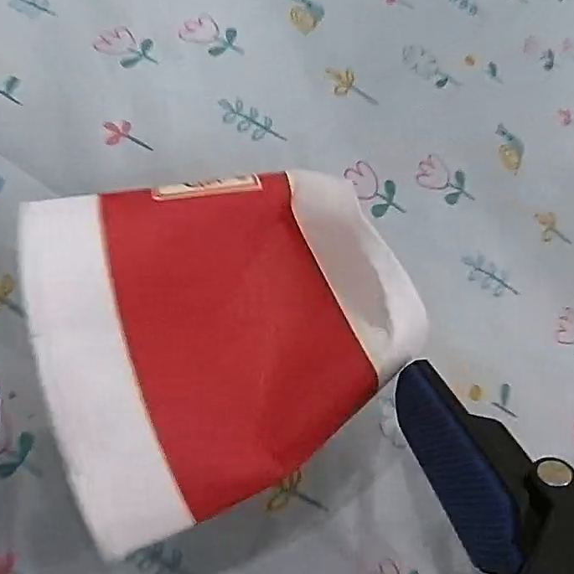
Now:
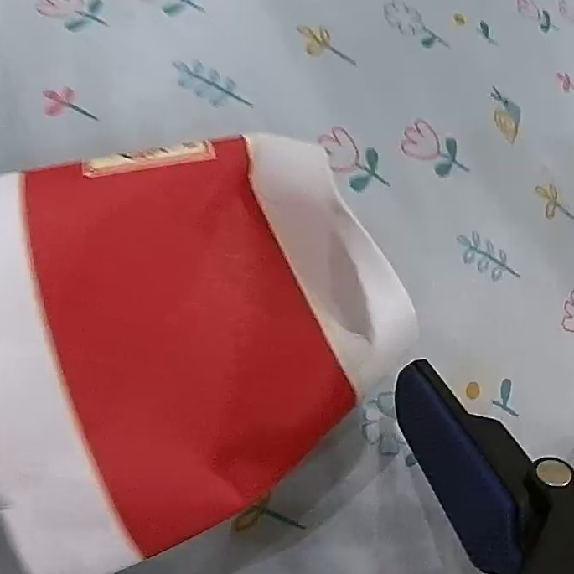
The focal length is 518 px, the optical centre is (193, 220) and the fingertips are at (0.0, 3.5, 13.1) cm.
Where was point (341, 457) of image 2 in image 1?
[359, 447]
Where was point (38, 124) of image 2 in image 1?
[99, 152]
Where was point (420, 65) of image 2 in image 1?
[434, 104]
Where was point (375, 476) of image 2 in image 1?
[389, 466]
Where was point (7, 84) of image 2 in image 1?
[68, 114]
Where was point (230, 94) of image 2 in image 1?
[267, 130]
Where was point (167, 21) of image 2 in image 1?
[211, 62]
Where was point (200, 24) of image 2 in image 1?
[240, 65]
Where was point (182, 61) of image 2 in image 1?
[226, 99]
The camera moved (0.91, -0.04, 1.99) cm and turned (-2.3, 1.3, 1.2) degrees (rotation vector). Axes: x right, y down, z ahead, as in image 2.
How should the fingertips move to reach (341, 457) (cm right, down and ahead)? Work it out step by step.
Match in image 1: (359, 447)
Lens distortion: noticeable, but triangulation still works here
With the camera's turn undone = (359, 447) rotated by (2.3, -1.3, -1.2) degrees = (348, 418)
Disparity in y = 418 - 457 = -39 px
Pixels from centre = 418 - 220 = 198 px
Depth = (focal length * move down - pixels from centre * move ahead) / disparity = (518 * (-0.04) - 198 * 1.99) / (-39) = (-20.72 - 394.02) / (-39) = -414.74 / (-39) = 10.6 cm
Right of the camera ~ 3.4 cm
Down from the camera ~ 5.4 cm
From the fingertips = (right, down, depth) - fingertips = (3.4, 5.4, 10.6) - (0.0, 3.5, 13.1) = (3.4, 1.9, -2.5) cm
Between the fingers? maybe
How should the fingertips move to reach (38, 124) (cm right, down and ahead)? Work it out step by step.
Match in image 1: (99, 152)
Lens distortion: too large to triangulate
Estimated depth ~ 13.6 cm
Right of the camera ~ -4.2 cm
Down from the camera ~ -2.6 cm
From the fingertips = (right, down, depth) - fingertips = (-4.2, -2.6, 13.6) - (0.0, 3.5, 13.1) = (-4.2, -6.1, 0.5) cm
Between the fingers? no
